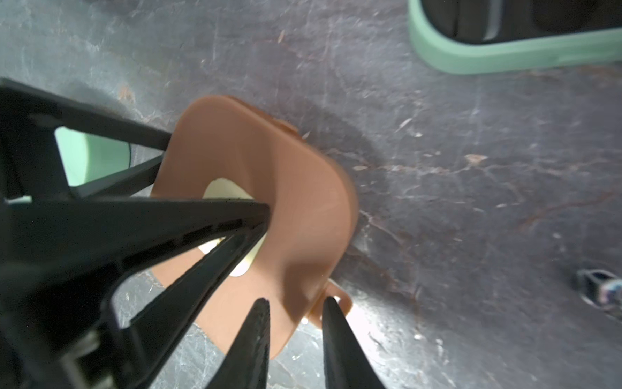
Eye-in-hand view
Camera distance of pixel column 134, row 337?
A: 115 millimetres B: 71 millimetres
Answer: B
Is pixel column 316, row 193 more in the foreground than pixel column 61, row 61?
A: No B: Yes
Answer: B
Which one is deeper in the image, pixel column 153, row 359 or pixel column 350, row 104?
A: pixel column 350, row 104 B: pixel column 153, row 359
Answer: A
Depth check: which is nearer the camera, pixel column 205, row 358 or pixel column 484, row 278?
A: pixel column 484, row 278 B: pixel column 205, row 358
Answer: A
